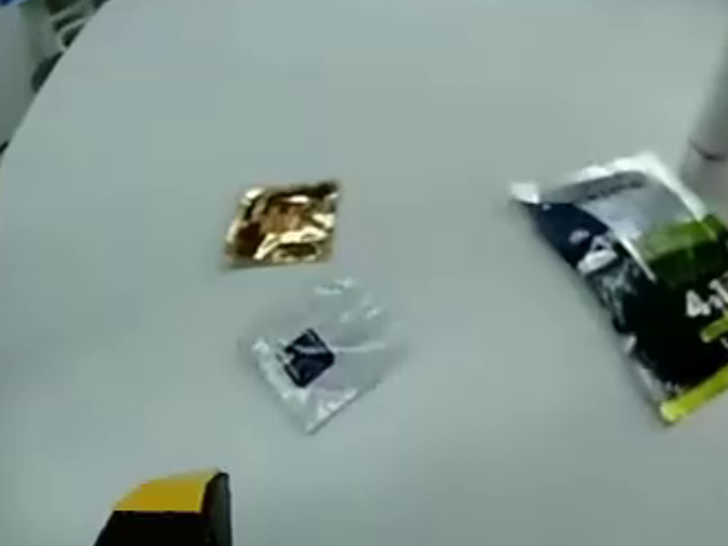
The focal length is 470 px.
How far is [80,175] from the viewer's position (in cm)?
35.1

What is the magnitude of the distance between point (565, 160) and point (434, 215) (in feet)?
0.335

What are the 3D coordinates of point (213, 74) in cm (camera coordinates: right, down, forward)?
(-15.9, -19.4, 42.2)

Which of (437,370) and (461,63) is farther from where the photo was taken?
(461,63)

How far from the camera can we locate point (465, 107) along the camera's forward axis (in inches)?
13.08

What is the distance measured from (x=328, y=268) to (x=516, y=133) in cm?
16.6

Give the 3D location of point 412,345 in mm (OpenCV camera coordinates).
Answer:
(22, 34, 216)

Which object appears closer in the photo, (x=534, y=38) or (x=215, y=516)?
(x=215, y=516)

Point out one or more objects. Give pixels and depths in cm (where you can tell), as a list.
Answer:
- big white table (445, 67): 37.6 cm
- gold packet (286, 222): 27.6 cm
- small clear packet (315, 361)

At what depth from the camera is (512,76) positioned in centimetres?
35.7

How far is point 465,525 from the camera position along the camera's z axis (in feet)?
0.532

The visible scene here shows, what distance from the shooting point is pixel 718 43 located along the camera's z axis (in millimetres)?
414

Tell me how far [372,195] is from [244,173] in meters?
0.096

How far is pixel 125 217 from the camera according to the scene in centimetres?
30.4

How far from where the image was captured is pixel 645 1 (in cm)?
49.7

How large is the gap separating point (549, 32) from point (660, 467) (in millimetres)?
433

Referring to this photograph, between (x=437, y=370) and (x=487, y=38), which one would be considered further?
(x=487, y=38)

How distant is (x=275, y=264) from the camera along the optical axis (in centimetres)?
25.8
